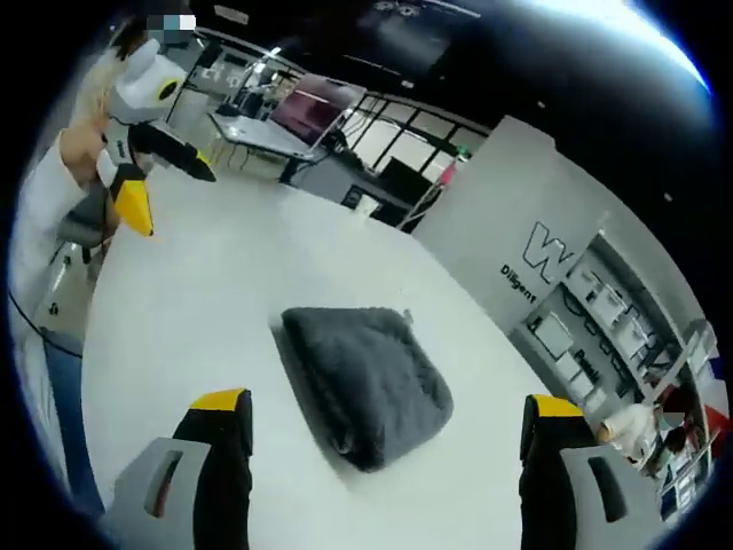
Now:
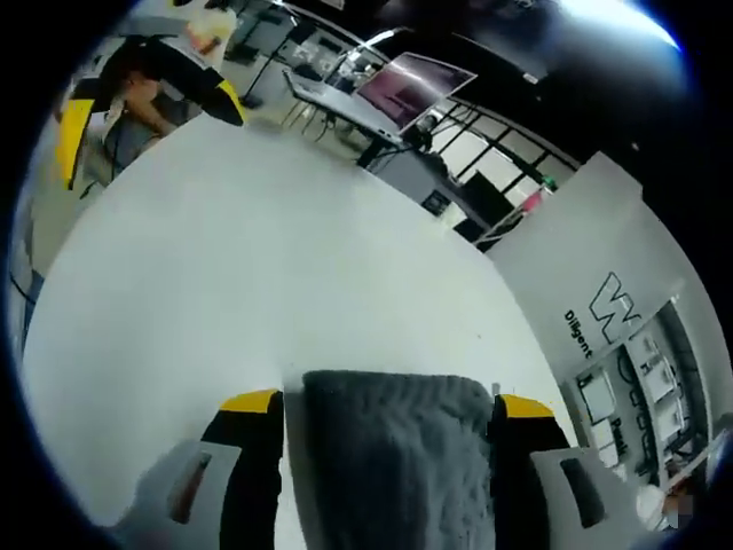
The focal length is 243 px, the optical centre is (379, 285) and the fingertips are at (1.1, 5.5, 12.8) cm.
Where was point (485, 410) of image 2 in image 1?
[397, 325]
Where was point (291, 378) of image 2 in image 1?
[273, 319]
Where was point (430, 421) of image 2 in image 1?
[364, 335]
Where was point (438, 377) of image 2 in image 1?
[362, 310]
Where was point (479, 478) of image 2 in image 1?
[408, 369]
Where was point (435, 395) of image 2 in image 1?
[363, 320]
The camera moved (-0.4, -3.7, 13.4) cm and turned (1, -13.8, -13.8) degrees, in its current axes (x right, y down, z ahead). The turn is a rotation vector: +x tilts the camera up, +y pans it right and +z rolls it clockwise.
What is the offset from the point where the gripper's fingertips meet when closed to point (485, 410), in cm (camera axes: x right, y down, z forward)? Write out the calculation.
Same point in image 1: (397, 325)
Lens distortion: too large to triangulate
Depth ≈ 19.3 cm
Right of the camera ≈ 10.0 cm
Down from the camera ≈ 11.9 cm
From the fingertips = (right, down, depth) - fingertips = (10.0, 11.9, 19.3) - (1.1, 5.5, 12.8) = (8.9, 6.4, 6.5) cm
Between the fingers? no
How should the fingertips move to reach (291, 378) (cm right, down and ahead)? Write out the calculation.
Same point in image 1: (273, 319)
Lens distortion: too large to triangulate
Depth ≈ 16.3 cm
Right of the camera ≈ -6.5 cm
Down from the camera ≈ 6.9 cm
From the fingertips = (right, down, depth) - fingertips = (-6.5, 6.9, 16.3) - (1.1, 5.5, 12.8) = (-7.6, 1.4, 3.5) cm
Between the fingers? no
